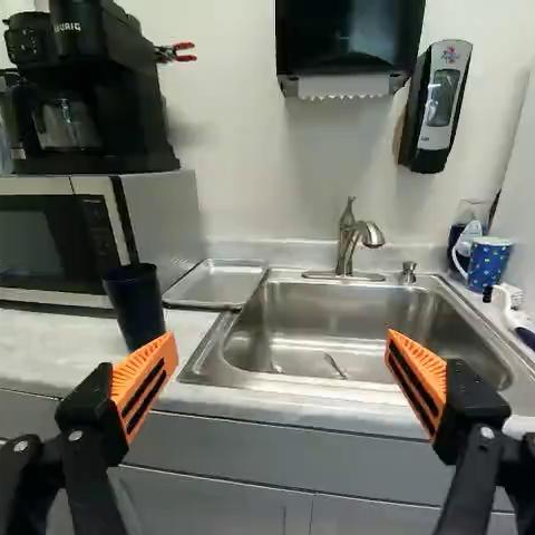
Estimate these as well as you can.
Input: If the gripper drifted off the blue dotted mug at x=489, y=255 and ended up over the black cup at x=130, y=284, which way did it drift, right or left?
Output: left
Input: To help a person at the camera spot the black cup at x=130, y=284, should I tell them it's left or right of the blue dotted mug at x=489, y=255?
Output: left
